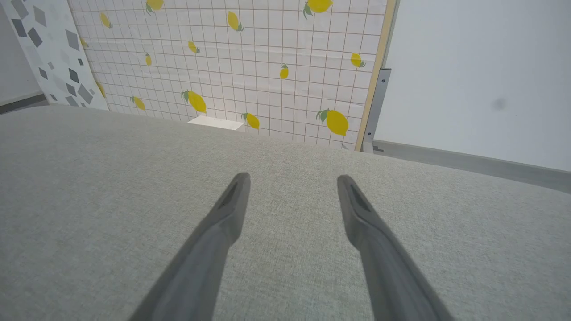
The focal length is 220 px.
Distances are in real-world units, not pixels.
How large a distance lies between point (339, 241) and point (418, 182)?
0.447 feet

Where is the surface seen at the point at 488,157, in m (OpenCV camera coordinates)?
(0.806, -0.011, 0.853)

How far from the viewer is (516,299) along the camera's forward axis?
13.4cm

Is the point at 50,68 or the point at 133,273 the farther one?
the point at 50,68

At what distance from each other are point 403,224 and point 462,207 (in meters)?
0.075

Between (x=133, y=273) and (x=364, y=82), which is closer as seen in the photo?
(x=133, y=273)

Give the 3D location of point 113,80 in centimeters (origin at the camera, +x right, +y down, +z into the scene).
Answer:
(-81.1, -37.1, 100.5)

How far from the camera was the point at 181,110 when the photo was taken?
0.974 metres

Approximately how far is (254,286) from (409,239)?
0.410 feet

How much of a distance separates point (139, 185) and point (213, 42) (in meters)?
0.718

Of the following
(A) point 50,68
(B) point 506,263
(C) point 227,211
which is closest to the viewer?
(C) point 227,211

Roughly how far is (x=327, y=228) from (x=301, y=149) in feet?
0.462

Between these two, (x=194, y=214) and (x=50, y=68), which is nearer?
(x=194, y=214)

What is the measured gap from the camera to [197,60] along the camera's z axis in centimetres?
82.7

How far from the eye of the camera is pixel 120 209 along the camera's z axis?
0.613 feet

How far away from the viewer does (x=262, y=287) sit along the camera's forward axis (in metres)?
0.138

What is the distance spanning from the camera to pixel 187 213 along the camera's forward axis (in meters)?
0.187

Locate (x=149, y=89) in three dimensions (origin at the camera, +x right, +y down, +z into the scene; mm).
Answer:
(-609, -314, 967)

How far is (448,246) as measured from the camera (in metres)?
0.170

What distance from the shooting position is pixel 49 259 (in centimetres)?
14.5

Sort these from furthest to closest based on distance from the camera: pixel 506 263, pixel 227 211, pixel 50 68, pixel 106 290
pixel 50 68 → pixel 506 263 → pixel 106 290 → pixel 227 211

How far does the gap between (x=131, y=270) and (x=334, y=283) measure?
0.441ft

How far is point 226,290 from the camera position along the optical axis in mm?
135
